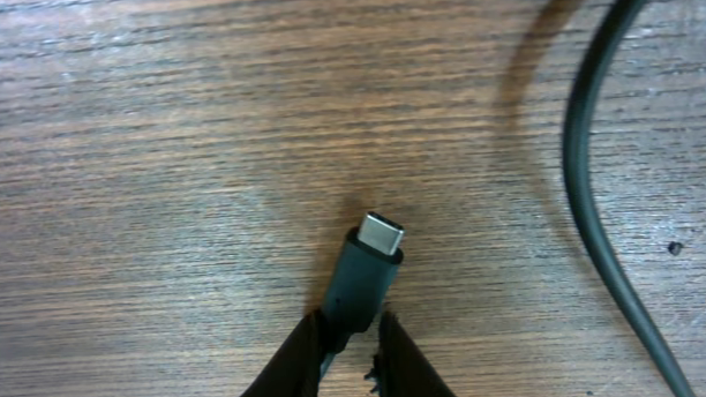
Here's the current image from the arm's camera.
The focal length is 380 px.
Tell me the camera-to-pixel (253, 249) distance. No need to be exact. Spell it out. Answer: Nine centimetres.
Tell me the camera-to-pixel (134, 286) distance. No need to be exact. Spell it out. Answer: Nine centimetres.
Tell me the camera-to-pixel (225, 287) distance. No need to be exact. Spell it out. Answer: Nine centimetres.
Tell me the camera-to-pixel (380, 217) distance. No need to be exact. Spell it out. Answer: Eight centimetres.
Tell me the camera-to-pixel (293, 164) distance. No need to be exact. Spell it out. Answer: Seven centimetres.
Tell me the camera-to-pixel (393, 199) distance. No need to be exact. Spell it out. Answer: Eight centimetres.
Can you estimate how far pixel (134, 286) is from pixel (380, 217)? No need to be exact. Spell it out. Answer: Six centimetres.
